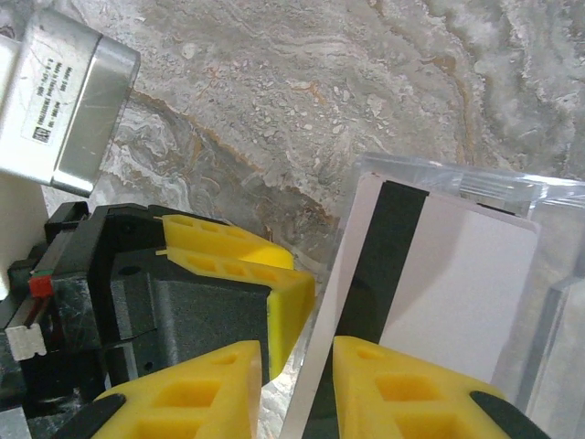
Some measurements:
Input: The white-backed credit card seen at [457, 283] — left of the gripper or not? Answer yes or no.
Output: no
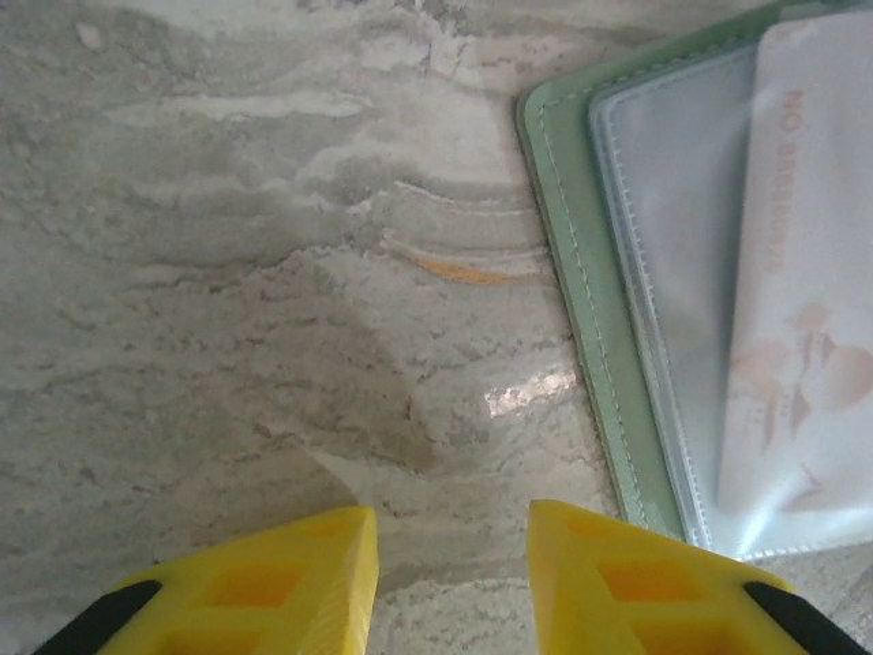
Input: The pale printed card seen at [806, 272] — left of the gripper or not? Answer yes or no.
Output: no
